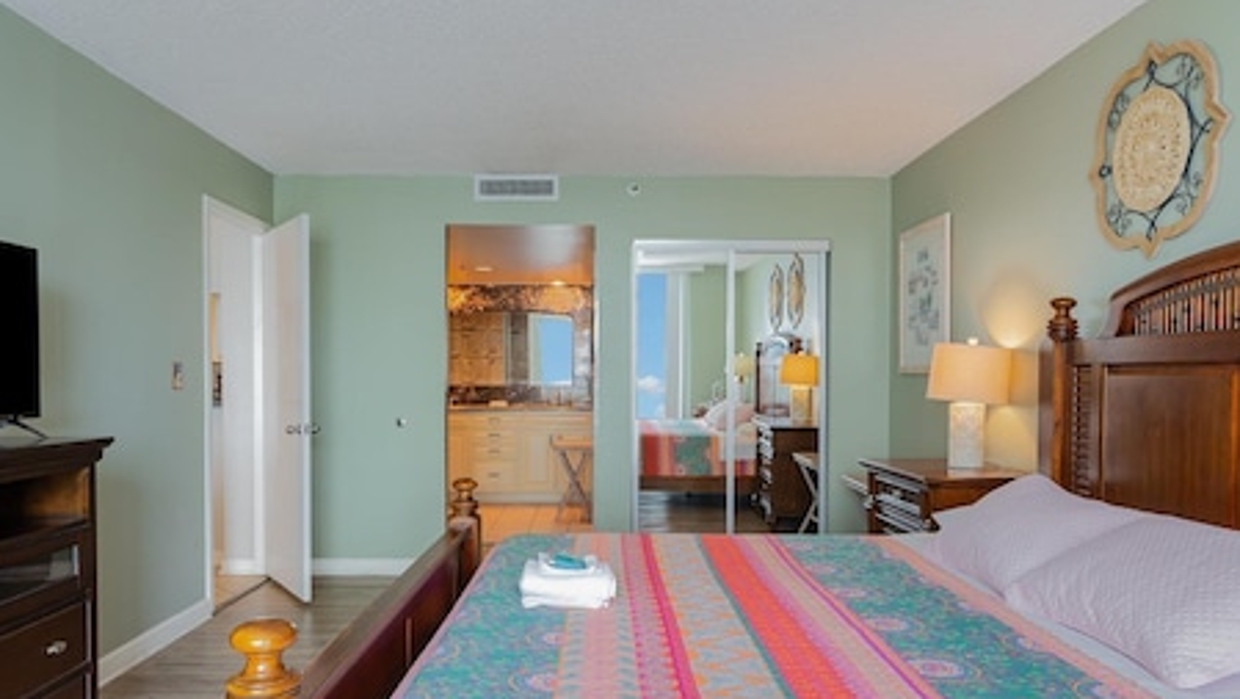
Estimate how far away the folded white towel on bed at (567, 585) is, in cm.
200.8
